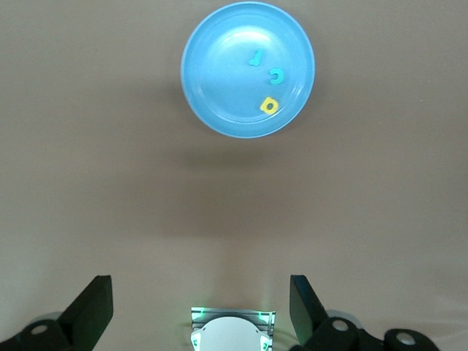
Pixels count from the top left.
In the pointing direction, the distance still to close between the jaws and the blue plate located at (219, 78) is 13 in.
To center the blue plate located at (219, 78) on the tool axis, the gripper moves 0 in right and 7 in up.
